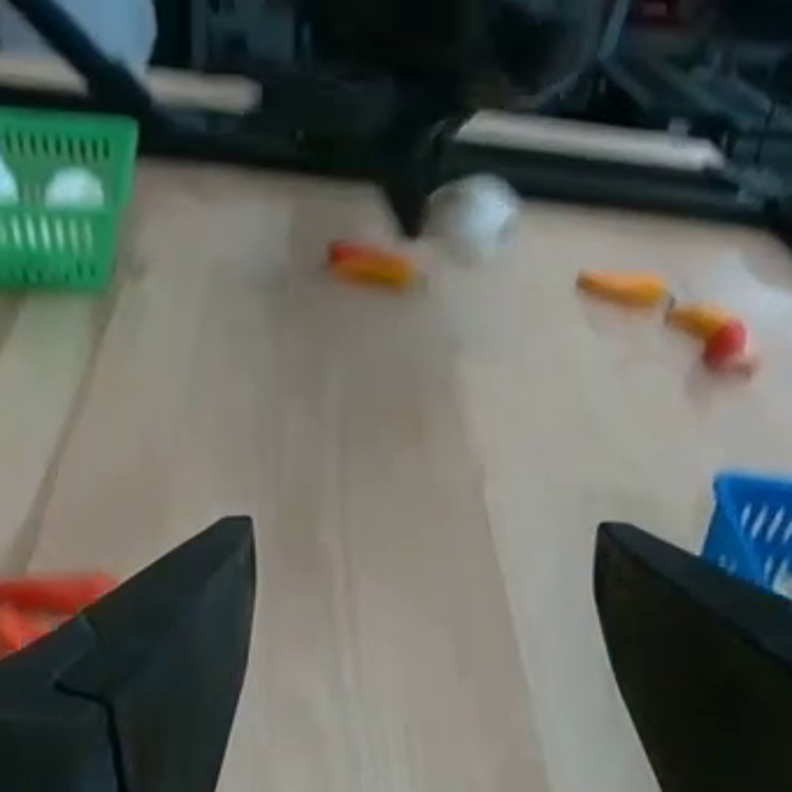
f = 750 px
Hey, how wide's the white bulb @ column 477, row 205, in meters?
Roughly 0.046 m.
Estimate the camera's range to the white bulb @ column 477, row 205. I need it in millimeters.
Roughly 398 mm.
